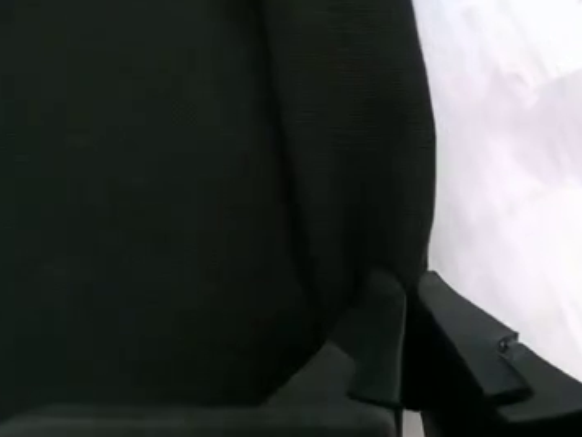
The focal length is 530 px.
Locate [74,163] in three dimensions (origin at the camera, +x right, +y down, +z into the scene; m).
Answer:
(-0.047, -0.012, 0.123)

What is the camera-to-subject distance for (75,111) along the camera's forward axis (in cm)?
12.5

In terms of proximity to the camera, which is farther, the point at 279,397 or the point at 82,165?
the point at 82,165

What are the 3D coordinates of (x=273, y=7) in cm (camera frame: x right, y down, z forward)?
(-0.4, -5.1, 12.9)

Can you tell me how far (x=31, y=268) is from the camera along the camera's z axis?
118 millimetres

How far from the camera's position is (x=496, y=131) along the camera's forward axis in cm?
13.1

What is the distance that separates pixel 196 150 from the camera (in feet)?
0.413

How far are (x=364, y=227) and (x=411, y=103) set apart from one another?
3.1cm

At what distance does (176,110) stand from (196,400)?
0.215ft

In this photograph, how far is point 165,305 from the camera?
0.392 ft

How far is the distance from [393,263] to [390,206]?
13mm

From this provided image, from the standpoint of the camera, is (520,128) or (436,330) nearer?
(436,330)

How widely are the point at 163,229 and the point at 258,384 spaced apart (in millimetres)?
40

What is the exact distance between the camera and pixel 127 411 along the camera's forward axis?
0.039 metres

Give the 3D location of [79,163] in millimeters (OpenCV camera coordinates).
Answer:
(-46, -12, 123)

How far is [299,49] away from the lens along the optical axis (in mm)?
125

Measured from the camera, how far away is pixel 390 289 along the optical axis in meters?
0.097

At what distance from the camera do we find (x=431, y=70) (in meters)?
0.131

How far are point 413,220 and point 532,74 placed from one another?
58mm

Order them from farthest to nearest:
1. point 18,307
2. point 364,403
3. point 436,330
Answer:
point 18,307 → point 436,330 → point 364,403

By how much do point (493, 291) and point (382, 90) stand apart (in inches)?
2.12

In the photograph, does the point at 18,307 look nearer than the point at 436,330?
No

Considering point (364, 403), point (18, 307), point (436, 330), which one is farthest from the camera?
point (18, 307)
